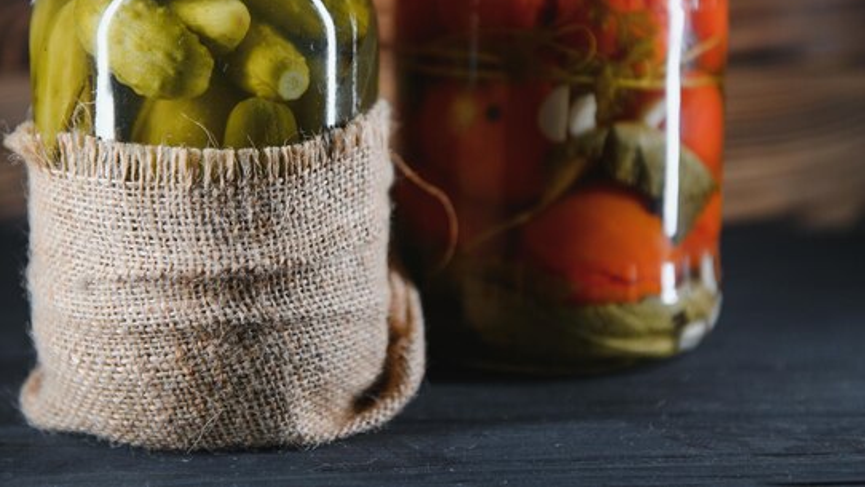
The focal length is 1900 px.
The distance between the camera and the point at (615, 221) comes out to 64.2 cm.
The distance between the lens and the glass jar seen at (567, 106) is 63.6 cm.
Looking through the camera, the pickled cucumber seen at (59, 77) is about 57.9 cm away.
